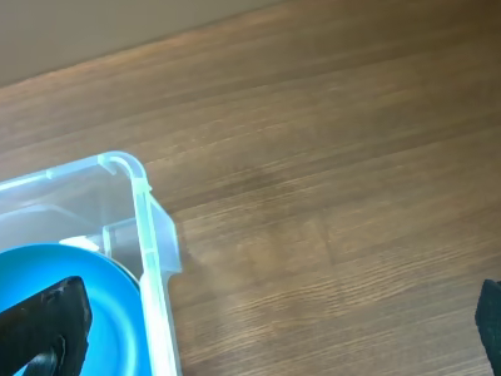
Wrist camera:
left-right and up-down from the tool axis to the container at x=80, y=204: 19.6 cm left and 12.8 cm down
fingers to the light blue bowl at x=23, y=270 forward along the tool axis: 21.5 cm
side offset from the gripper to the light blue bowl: 24.8 cm left
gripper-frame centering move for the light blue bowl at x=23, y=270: 24.8 cm left and 18.2 cm down
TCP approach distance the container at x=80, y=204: 24.1 cm
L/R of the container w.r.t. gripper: Left
